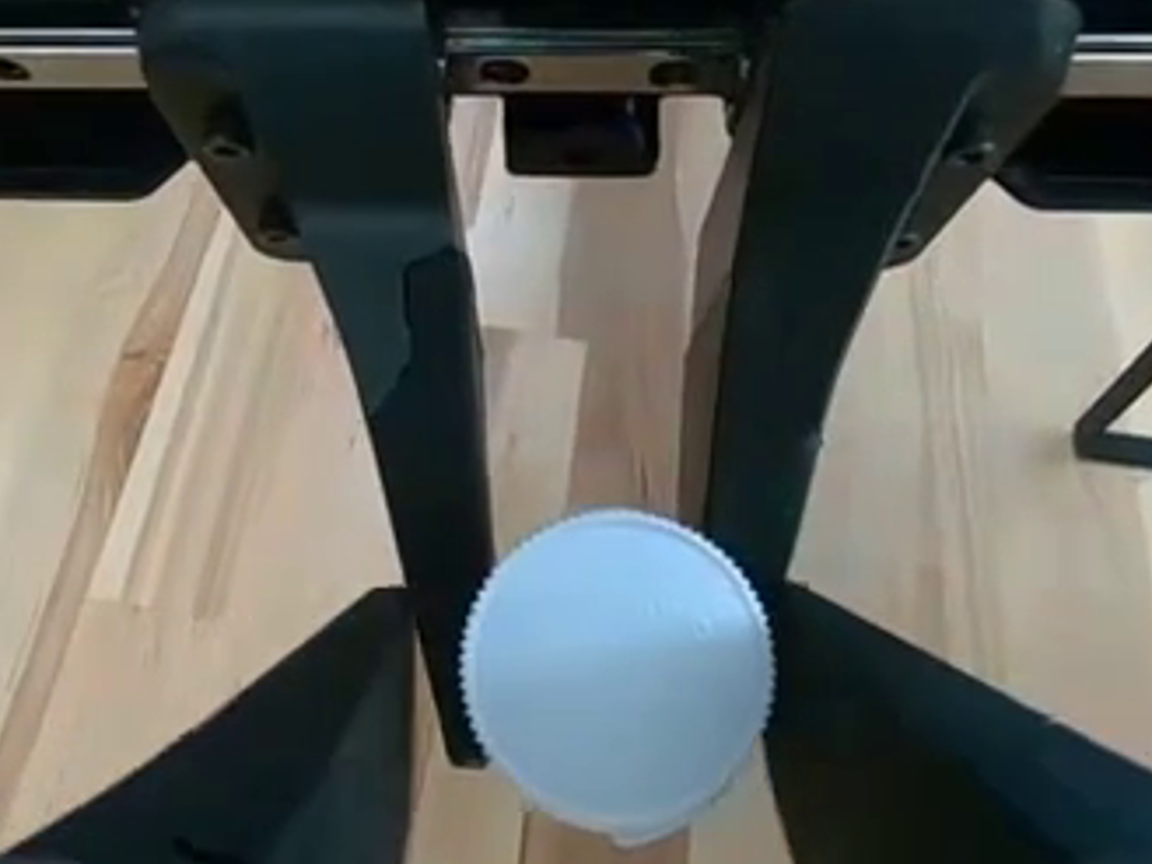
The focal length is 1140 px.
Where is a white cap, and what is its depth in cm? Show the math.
Location: (618, 680)
Endpoints: (547, 810), (688, 529)
Apparent size = √((688 - 547)² + (810 - 529)²) = 314 px
Physical size ≈ 2.6 cm
Distance = focal length · physical size / apparent size = 1140 · 2.6 / 314 = 9.4 cm
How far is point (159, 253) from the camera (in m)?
0.382
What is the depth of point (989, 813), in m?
0.065
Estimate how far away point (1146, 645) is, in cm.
32.8
